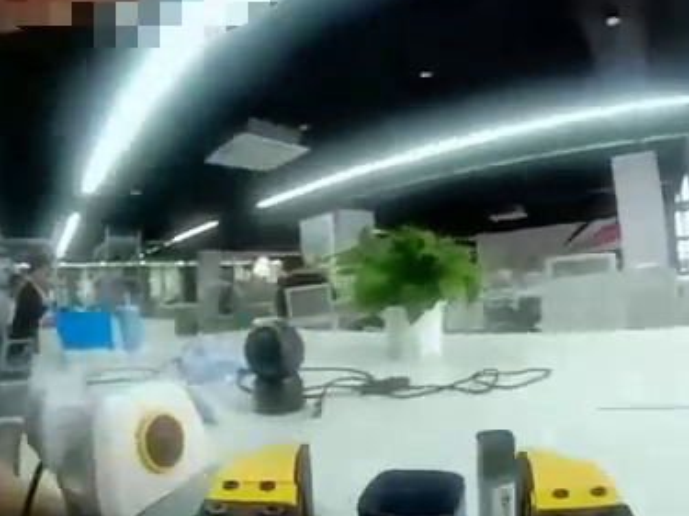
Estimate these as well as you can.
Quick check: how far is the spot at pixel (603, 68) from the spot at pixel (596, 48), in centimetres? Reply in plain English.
Going straight from the spot at pixel (603, 68) to the spot at pixel (596, 48) covers 32.5 cm.
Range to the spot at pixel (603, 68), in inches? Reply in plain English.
From the viewpoint of this photo, the spot at pixel (603, 68) is 99.9 in away.
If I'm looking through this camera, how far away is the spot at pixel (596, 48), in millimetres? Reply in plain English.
The distance between the lens and the spot at pixel (596, 48) is 2313 mm.
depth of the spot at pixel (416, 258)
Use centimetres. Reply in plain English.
Seen from the camera, the spot at pixel (416, 258) lies at a depth of 86.3 cm.
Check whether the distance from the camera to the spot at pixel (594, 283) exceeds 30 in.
yes
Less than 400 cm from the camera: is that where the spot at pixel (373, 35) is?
yes
